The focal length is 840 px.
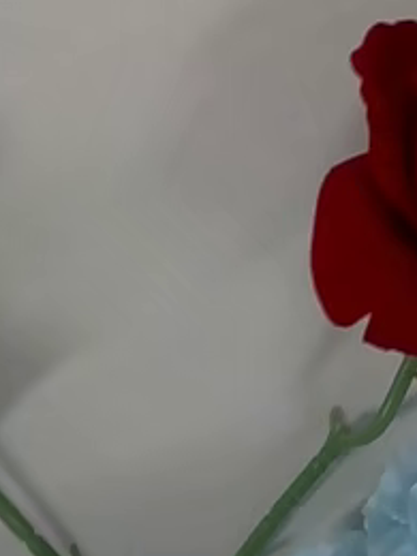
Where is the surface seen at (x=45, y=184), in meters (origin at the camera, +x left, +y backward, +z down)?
(0.048, -0.257, -0.028)

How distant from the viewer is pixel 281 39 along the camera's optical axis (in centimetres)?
22.3

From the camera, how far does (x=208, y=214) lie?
24.8 centimetres

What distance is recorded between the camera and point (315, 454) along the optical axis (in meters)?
0.27

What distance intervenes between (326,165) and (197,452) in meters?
0.11

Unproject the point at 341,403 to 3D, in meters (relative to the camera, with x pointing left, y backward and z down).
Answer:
(-0.041, -0.260, 0.038)

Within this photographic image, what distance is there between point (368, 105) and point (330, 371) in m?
0.11

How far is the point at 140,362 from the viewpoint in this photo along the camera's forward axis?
27.2 centimetres

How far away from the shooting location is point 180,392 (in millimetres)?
273

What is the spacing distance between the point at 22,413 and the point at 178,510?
0.06 meters

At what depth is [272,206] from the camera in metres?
0.24

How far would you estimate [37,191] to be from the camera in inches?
10.17

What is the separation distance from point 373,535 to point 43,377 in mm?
115

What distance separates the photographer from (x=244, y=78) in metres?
0.23

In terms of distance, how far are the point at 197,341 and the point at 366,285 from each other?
0.10 m

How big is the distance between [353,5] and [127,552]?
0.20 metres

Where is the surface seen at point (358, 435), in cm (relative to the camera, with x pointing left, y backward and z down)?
(-4.6, -26.0, 4.8)

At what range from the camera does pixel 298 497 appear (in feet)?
0.90
